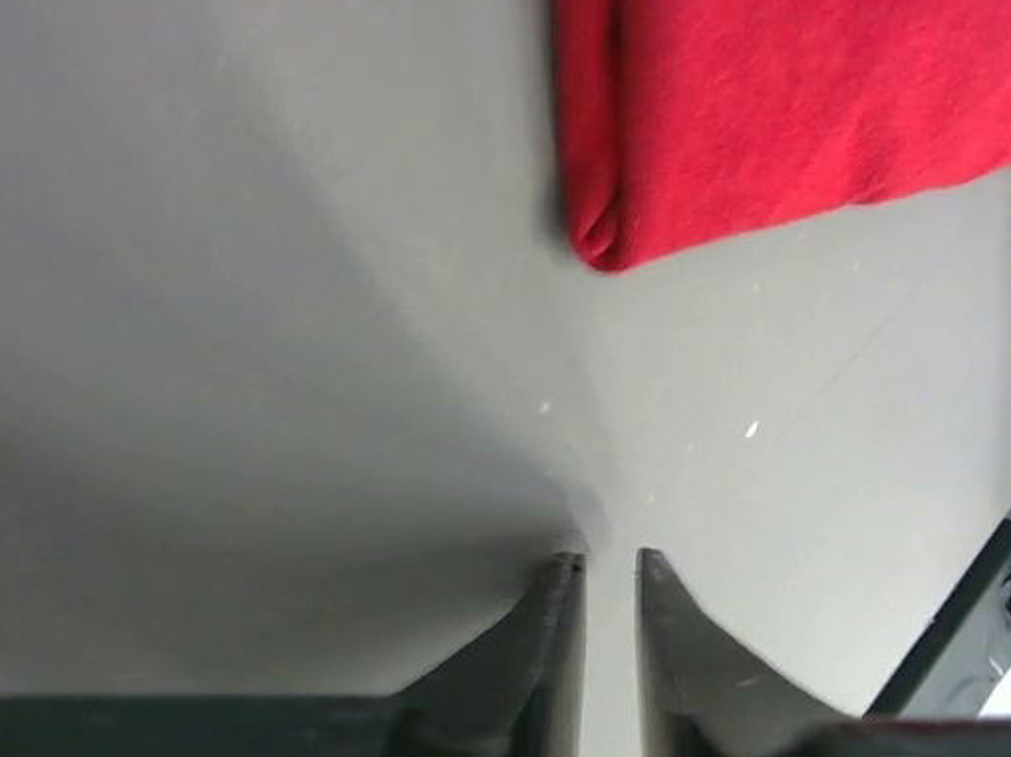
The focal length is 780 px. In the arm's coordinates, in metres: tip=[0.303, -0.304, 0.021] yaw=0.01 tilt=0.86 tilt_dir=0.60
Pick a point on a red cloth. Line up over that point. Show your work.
Red cloth: pixel (722, 112)
Where the gripper would land: (578, 554)
Offset right in the image ≈ 0.011 m
Offset up in the image ≈ 0.080 m
Image right, in the arm's axes = (cos(yaw), sin(yaw)) = (cos(0.01), sin(0.01)) = (1.000, 0.010)
Image up, in the arm's axes = (-sin(yaw), cos(yaw)) = (-0.010, 1.000)
Move = offset right × image right + offset up × image up = 0.011 × (1.000, 0.010) + 0.080 × (-0.010, 1.000) = (0.010, 0.080) m
New position = tip + move = (0.303, -0.304) + (0.010, 0.080) = (0.313, -0.224) m
Length of the move = √(0.010² + 0.080²) = 0.081 m
Lined up before moving (within 0.02 m)? 0.081 ≥ 0.02, so no
